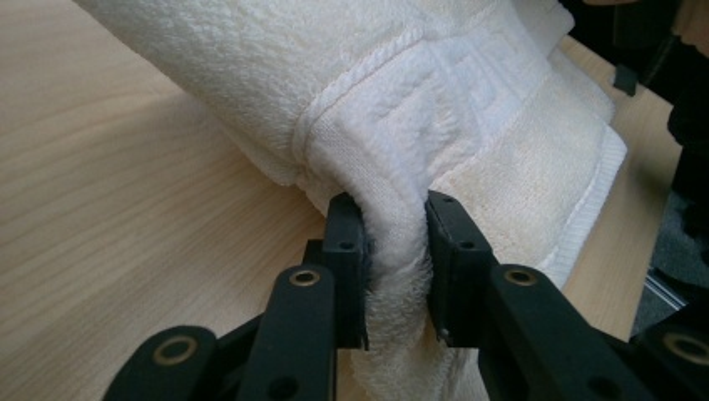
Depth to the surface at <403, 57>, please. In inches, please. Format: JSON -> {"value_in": 4.0}
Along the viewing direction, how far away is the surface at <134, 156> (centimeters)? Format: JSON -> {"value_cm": 16.0}
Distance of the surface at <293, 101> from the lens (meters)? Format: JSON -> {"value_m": 0.089}
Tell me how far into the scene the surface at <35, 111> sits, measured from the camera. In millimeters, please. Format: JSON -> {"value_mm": 159}
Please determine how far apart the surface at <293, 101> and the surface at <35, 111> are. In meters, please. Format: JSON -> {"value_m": 0.145}
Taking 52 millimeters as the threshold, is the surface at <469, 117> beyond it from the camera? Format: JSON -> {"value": true}
